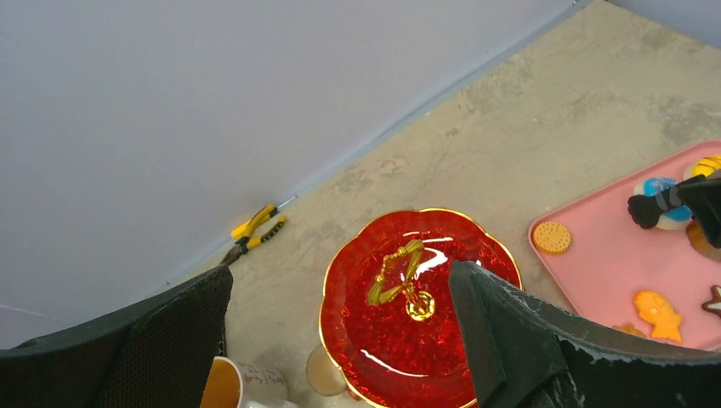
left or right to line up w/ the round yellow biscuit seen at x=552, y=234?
Right

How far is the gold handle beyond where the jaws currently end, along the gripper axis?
6.3 centimeters

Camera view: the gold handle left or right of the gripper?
Right

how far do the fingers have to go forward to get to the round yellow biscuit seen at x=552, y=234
23.1 centimeters

